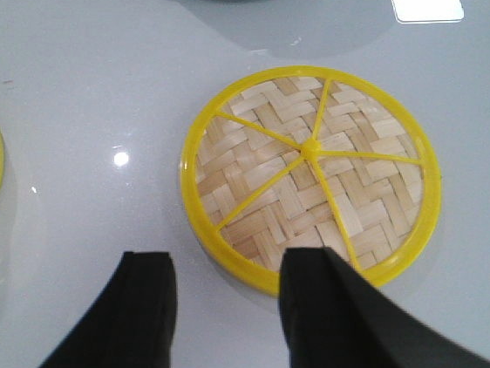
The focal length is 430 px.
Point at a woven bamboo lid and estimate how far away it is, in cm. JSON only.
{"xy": [303, 157], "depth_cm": 35.3}
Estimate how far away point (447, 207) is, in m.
0.37
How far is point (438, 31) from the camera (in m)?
0.47
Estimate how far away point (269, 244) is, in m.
0.33
